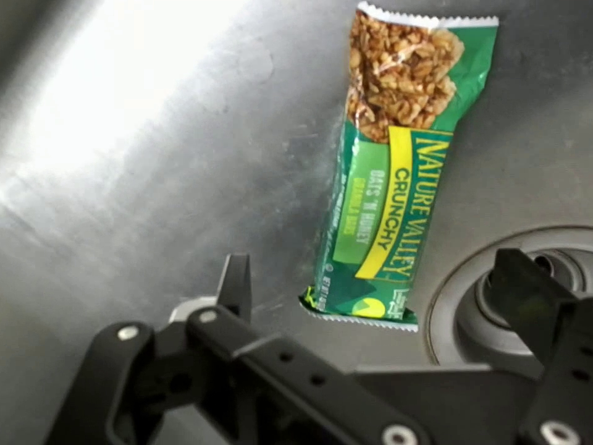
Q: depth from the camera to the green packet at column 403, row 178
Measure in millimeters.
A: Close to 176 mm.
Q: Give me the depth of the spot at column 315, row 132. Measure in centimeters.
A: I'd estimate 19.0 cm.
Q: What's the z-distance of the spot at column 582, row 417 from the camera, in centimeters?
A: The camera is 7.4 cm from the spot at column 582, row 417.
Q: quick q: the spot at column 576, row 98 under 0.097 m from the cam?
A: Nope
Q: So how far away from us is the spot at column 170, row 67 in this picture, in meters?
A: Estimated at 0.182 m.
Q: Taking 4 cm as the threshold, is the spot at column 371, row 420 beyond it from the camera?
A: Yep
